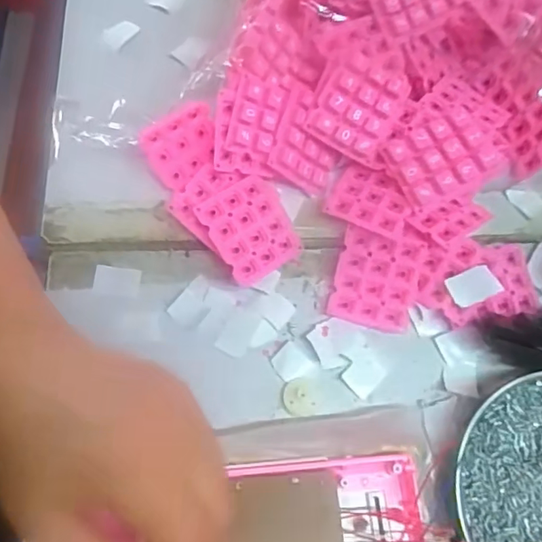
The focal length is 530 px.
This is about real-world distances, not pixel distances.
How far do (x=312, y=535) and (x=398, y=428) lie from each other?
7.4 cm

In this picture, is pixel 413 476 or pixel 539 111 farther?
pixel 539 111

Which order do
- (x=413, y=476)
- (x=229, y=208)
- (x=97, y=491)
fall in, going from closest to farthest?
(x=97, y=491) → (x=413, y=476) → (x=229, y=208)

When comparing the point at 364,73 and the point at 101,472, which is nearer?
the point at 101,472

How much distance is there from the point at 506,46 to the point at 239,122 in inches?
7.27

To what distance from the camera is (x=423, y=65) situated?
364 millimetres

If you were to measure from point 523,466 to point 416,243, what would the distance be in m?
0.142

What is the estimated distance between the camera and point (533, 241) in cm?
36.5

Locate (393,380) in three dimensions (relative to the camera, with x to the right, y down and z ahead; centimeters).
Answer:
(7.6, 6.8, 33.3)

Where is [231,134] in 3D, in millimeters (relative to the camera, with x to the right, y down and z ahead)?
(-25, -86, 331)

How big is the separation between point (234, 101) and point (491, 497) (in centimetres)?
27.8

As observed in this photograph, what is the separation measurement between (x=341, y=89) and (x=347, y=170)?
0.052 meters

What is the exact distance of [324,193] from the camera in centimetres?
35.4

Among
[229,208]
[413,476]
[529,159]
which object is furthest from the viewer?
[529,159]

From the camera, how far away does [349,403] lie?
326 millimetres

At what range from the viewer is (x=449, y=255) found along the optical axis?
1.120 feet

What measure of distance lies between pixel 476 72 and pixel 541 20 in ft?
0.176

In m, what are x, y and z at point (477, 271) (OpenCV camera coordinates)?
(0.129, 0.000, 0.336)

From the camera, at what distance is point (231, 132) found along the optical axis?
0.332m

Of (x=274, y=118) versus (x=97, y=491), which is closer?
(x=97, y=491)

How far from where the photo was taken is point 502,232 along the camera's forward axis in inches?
14.25

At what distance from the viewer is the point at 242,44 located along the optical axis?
31.2 cm

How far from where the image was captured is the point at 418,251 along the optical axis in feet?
1.107
